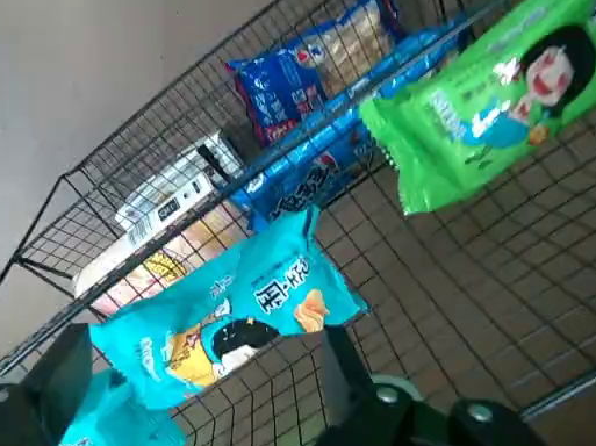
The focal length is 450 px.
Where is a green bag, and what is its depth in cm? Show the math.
Position in the image: (495, 106)
Edge pixels: (480, 39), (549, 134)
Span in the image = sqrt((549 - 480)**2 + (134 - 39)**2) = 117 px
Real span ~ 4.5 cm
Distance = focal length * real span / span in the image = 450 * 4.5 / 117 = 17.3 cm
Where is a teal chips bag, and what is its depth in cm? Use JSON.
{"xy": [234, 319], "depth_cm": 17.8}
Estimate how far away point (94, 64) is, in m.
0.550
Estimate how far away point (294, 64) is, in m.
0.480
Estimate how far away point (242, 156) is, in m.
0.555
